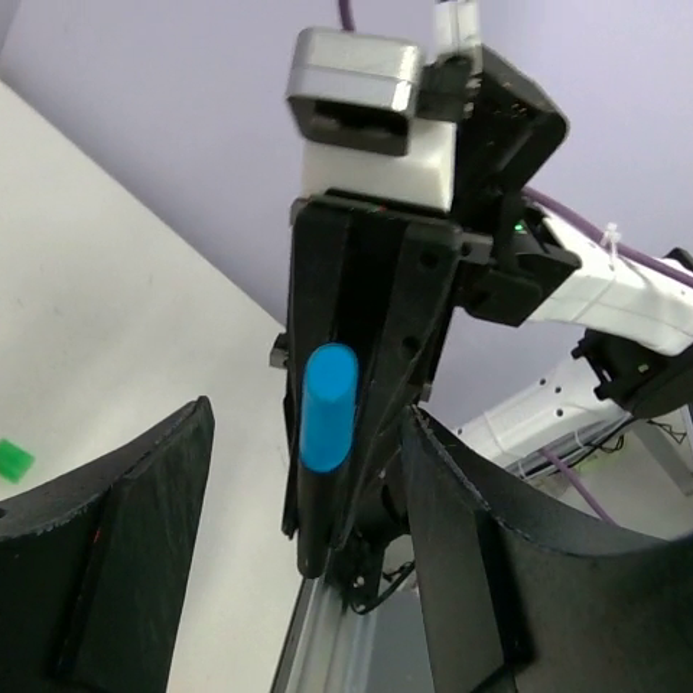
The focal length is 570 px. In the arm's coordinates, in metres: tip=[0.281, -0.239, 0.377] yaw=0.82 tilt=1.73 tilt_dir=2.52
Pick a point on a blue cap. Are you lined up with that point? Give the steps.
Blue cap: pixel (332, 368)
Going straight down, the gripper lands: left of the picture
Error right in the picture ≈ 0.006 m
Error up in the picture ≈ 0.022 m
Picture right, in the arm's axes = (cos(yaw), sin(yaw)) = (cos(0.82), sin(0.82)) = (0.682, 0.731)
Picture up, in the arm's axes = (-sin(yaw), cos(yaw)) = (-0.731, 0.682)
Move = error right * picture right + error up * picture up = 0.006 * (0.682, 0.731) + 0.022 * (-0.731, 0.682) = (-0.012, 0.019) m
New position = tip + move = (0.281, -0.239) + (-0.012, 0.019) = (0.269, -0.220) m
Distance to move = sqrt((-0.012)^2 + 0.019^2) = 0.022 m
Lined up (within 0.02 m)? 0.022 >= 0.02, so no
